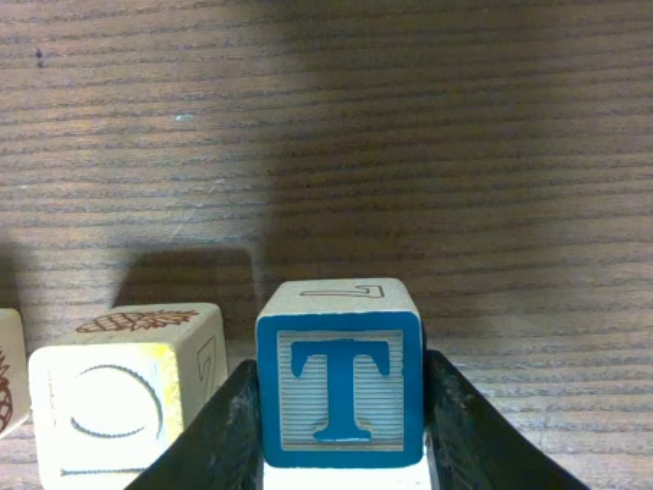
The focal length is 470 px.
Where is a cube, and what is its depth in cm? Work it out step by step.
Location: (338, 324)
Edges: (260, 373), (421, 373)
Size in the image = 421 - 260 = 161 px
Actual size ≈ 2.8 cm
Distance from the camera = focal length · actual size / size in the image = 470 · 2.8 / 161 = 8.2 cm
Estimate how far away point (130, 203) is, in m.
0.12
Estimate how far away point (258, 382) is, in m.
0.09
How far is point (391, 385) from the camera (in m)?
0.08
